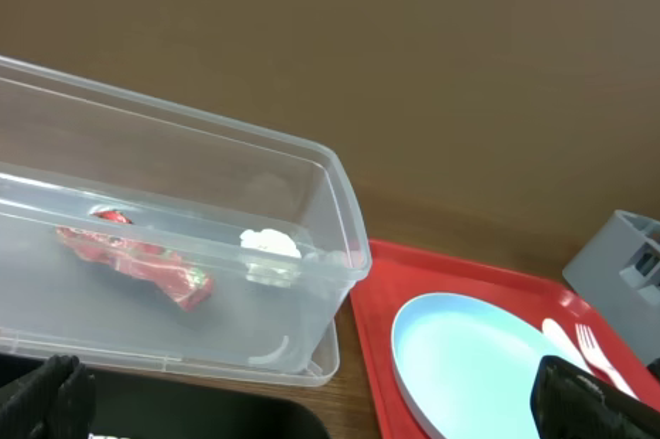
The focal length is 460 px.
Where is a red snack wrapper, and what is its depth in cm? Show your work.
Location: (150, 264)
Opposite edges: (73, 228), (209, 295)
Size in the image = √((209 − 73)² + (295 − 228)²) = 152 px
True size ≈ 7.6 cm
Distance = focal length × true size ÷ size in the image = 460 × 7.6 ÷ 152 = 23.0 cm
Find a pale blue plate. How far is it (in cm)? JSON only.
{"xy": [469, 351], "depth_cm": 38.9}
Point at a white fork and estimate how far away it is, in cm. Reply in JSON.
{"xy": [591, 350], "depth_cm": 44.2}
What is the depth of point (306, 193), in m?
0.413
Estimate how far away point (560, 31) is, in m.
0.561
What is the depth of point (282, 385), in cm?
30.3
